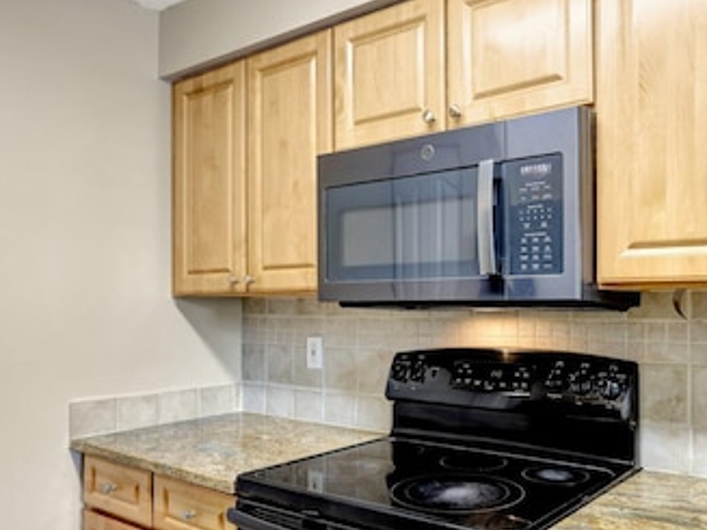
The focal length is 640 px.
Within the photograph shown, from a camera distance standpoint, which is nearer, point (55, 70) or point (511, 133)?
point (511, 133)

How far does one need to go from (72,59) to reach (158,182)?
1.48ft

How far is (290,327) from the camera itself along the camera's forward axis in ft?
7.97

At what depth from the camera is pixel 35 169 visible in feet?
6.92

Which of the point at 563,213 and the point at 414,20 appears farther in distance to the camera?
the point at 414,20

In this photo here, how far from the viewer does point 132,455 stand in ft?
6.14

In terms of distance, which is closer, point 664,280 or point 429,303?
point 664,280

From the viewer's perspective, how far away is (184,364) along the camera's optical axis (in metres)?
2.42

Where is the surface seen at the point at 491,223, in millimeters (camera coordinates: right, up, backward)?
(310, 88, -1402)

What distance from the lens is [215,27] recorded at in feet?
7.30

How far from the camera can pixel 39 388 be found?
206 cm

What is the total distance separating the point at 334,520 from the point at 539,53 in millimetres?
1124

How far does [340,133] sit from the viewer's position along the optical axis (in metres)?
1.85

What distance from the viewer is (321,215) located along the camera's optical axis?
1831 mm

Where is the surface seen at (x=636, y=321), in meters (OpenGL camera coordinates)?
(0.72, -0.14, -1.55)

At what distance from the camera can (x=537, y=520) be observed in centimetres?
115

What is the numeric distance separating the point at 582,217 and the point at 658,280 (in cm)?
20

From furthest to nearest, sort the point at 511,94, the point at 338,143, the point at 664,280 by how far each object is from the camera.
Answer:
the point at 338,143 > the point at 511,94 > the point at 664,280

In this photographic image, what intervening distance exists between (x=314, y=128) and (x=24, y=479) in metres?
1.36

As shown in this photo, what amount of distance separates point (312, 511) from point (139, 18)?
5.95 ft

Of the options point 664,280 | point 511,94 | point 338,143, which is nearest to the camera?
point 664,280

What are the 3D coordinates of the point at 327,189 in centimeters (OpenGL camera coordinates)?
(-6, 20, -182)

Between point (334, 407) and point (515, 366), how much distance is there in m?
0.78
